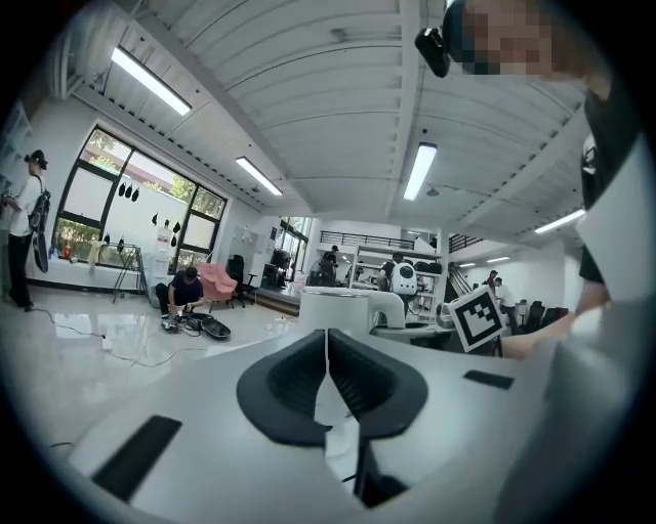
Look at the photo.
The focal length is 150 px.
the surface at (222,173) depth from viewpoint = 2.9 metres
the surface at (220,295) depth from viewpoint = 2.5 metres
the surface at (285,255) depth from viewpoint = 5.3 metres
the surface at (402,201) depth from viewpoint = 3.0 metres
